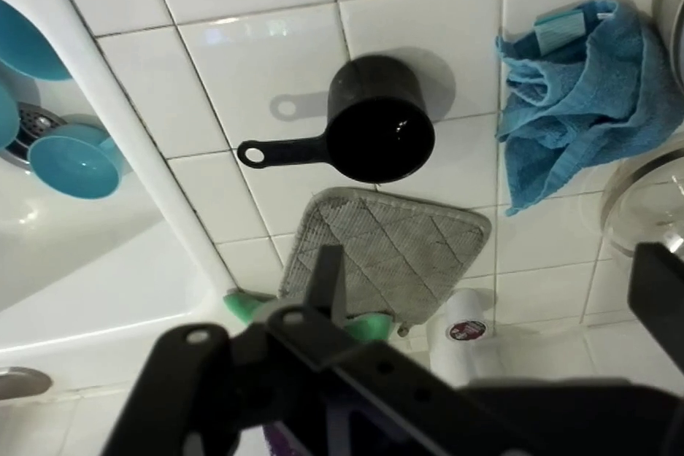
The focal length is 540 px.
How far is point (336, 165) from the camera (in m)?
0.380
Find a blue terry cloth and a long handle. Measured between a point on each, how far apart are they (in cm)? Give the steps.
Blue terry cloth: pixel (600, 106), depth ≈ 35.5 cm
Long handle: pixel (298, 150), depth ≈ 36.8 cm
Difference in the image plane ≈ 20.5 cm
Depth difference = 36.8 − 35.5 = 1.3 cm
Total distance = √(difference in the image plane² + depth difference²) = √(20.5² + 1.3²) = 20.5 cm
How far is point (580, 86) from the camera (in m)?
0.345
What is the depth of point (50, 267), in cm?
71.6
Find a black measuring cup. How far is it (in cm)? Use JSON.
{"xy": [376, 141], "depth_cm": 38.8}
